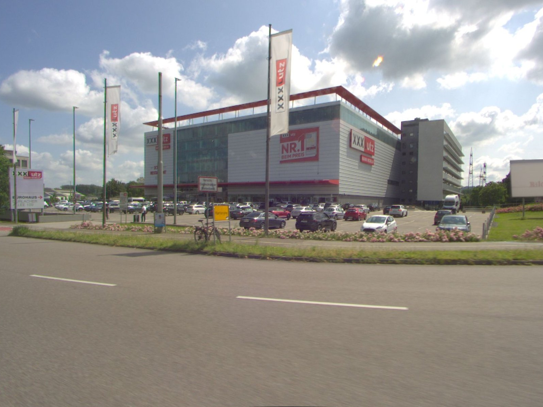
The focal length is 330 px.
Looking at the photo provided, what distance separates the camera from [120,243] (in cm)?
1596

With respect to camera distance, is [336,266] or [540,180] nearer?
[336,266]

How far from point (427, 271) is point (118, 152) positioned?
80.6 ft

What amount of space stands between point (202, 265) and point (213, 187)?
5.32 m

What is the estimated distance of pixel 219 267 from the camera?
29.8 ft

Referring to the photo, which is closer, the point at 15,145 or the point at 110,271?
the point at 110,271

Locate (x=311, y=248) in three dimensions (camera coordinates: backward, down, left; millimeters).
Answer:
(-11564, 1520, -1415)

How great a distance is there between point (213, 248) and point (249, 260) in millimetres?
2751

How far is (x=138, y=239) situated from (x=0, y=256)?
226 inches

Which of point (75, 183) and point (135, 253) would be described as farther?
point (75, 183)

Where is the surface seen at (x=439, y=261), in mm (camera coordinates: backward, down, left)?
(-9178, 1588, -4760)

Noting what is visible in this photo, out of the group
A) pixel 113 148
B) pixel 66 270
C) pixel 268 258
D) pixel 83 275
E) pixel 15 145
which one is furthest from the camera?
pixel 15 145

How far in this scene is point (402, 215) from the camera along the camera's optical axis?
44.5m

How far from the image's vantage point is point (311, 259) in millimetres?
10516

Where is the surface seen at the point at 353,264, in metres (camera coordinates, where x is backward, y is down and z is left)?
(-9.32, 1.68, -2.33)

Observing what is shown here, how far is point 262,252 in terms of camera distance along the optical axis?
11.5 metres

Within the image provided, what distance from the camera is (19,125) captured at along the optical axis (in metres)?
35.1

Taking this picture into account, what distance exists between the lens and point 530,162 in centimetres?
4115

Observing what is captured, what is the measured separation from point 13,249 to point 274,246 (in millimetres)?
10597

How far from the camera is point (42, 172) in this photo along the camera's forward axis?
39.2 meters

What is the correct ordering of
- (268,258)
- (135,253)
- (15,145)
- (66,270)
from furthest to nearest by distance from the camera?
(15,145)
(135,253)
(268,258)
(66,270)

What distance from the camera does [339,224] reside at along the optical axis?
33.0 meters

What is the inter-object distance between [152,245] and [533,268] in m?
13.5
